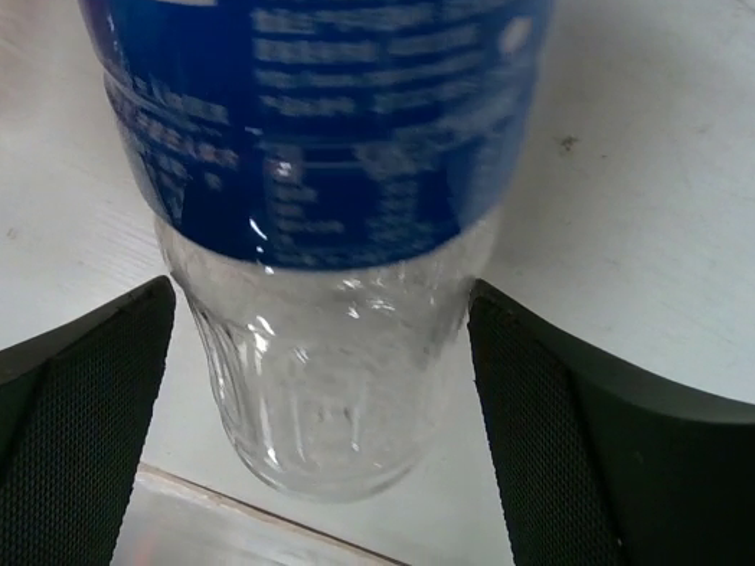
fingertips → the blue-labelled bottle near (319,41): 7.0 centimeters
